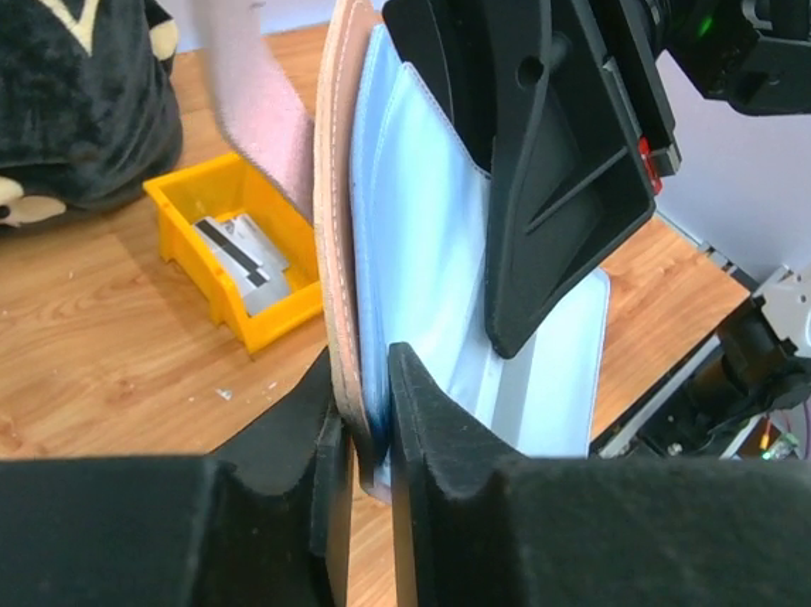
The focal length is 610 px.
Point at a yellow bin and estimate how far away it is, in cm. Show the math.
Pixel: (218, 188)
Edge pixels: (179, 170), (302, 323)
Span in pixels = sqrt((302 - 179)^2 + (323 - 170)^2) = 196 px
Physical span ≈ 18.8 cm
Depth = focal length * physical span / span in pixels = 610 * 18.8 / 196 = 58.5 cm
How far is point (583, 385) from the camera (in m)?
0.191
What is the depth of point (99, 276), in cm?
57.5
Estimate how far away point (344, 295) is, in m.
0.116
